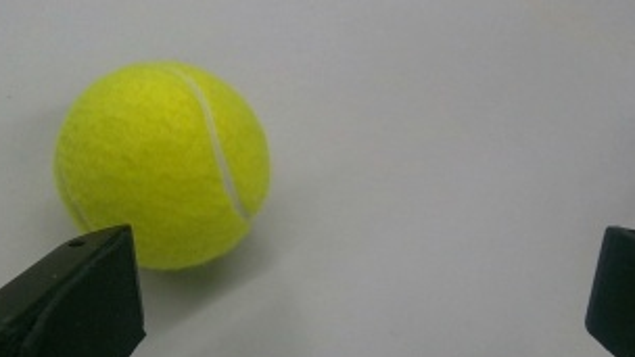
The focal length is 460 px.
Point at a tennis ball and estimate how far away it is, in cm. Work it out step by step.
Pixel: (163, 155)
Opposite edges: (71, 106), (254, 216)
Size in the image = √((254 − 71)² + (216 − 106)²) = 214 px
True size ≈ 6.1 cm
Distance = focal length × true size ÷ size in the image = 460 × 6.1 ÷ 214 = 13.1 cm
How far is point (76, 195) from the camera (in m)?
0.126
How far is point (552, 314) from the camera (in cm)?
21.1
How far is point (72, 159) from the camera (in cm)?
12.4
